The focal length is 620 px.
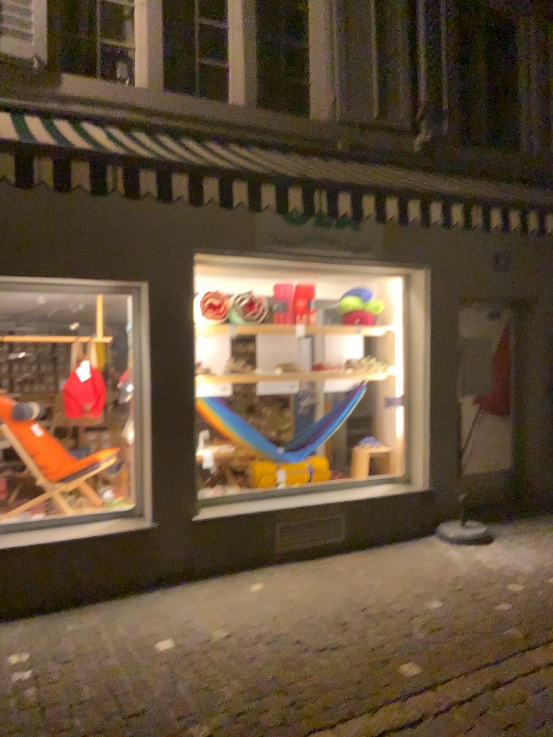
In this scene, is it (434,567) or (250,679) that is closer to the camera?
(250,679)

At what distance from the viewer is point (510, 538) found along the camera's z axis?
16.2ft

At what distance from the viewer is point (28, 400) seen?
4453mm

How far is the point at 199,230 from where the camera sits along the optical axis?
4.66m

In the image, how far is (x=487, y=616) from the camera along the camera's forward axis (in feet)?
12.7

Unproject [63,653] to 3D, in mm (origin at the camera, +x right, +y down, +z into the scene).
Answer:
(-1215, 1681, 3553)

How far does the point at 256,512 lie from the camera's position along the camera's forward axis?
190 inches

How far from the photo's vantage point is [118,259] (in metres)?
4.43

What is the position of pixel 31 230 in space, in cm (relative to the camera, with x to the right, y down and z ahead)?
(-163, -87, 415)

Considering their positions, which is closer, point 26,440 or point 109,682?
point 109,682

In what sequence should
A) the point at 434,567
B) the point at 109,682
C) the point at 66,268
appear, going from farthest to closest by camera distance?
the point at 434,567 → the point at 66,268 → the point at 109,682

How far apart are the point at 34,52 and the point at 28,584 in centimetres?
350

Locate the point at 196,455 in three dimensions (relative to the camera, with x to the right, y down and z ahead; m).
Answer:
(-0.60, 0.71, 4.65)

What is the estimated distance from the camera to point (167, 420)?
15.5ft

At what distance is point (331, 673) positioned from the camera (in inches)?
129

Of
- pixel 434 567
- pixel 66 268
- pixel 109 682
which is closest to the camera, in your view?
pixel 109 682

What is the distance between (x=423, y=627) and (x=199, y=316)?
8.46ft

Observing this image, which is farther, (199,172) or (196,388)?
(196,388)

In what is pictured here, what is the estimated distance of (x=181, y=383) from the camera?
15.5 ft

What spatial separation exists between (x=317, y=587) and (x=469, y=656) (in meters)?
1.22

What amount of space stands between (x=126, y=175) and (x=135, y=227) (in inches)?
54.0

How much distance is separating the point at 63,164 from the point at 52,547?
2522mm

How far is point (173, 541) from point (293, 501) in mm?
1011
